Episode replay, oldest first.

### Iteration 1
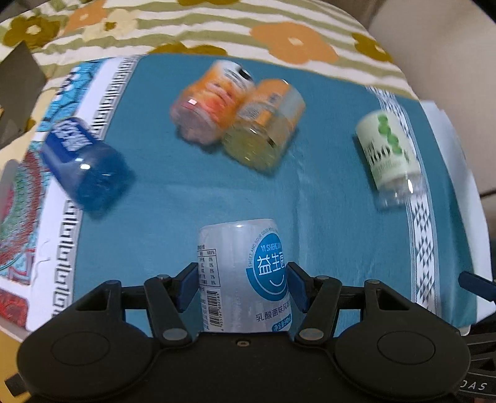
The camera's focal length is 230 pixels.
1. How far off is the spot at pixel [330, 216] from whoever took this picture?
The spot at pixel [330, 216] sits about 9.4 inches away.
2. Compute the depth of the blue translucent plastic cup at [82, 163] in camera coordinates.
About 6.1 inches from the camera.
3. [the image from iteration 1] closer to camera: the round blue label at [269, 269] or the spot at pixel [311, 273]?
The round blue label at [269, 269] is the nearer one.

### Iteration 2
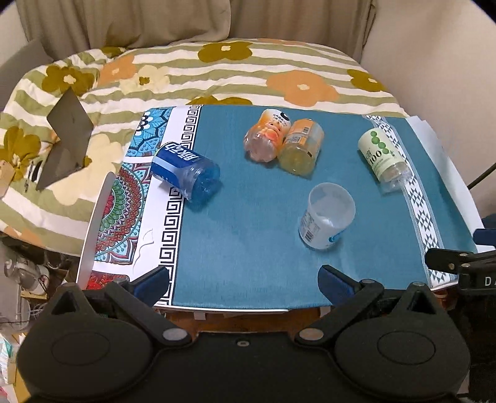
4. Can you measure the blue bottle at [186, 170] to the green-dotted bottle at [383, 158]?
It comes to 12.5 inches.
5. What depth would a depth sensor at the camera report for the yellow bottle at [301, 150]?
Maybe 12.7 inches.
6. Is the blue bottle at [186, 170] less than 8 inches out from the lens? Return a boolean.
false
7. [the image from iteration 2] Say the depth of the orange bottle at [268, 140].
About 13.1 inches from the camera.
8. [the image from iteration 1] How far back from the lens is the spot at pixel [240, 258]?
Roughly 5.0 inches.
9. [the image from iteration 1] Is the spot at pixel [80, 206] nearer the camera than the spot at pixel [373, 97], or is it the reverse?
The nearer one is the spot at pixel [80, 206].
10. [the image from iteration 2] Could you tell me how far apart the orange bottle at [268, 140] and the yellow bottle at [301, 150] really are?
Around 2.0 inches.
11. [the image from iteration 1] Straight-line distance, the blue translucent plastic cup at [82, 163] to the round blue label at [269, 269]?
6.6 inches or so.
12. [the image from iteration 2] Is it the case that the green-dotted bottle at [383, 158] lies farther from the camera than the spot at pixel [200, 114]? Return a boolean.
false
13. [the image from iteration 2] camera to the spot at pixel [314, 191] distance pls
10.7 inches.
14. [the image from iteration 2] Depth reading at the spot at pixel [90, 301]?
The camera is 3.1 inches from the spot at pixel [90, 301].
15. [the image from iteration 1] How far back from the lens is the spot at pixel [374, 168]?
Maybe 9.3 inches.
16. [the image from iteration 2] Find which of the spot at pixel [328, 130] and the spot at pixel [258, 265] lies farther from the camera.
The spot at pixel [328, 130] sits farther back.
